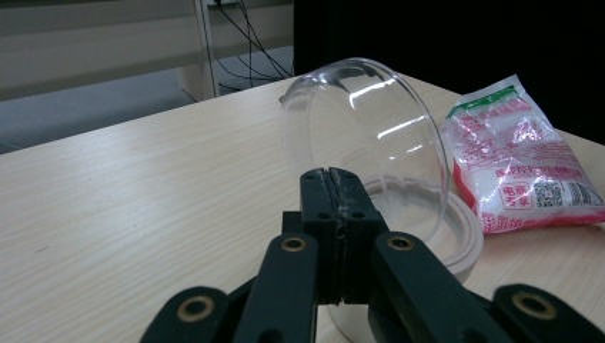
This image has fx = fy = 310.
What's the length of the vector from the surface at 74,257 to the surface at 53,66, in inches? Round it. Approx. 52 inches
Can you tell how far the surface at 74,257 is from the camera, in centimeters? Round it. Approx. 26 centimeters
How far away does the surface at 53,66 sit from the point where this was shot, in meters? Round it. Approx. 1.20 meters
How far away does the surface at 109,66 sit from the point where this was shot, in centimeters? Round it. Approx. 130 centimeters
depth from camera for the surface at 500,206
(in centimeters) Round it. Approx. 27 centimeters
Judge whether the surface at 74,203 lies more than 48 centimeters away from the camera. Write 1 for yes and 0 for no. 0
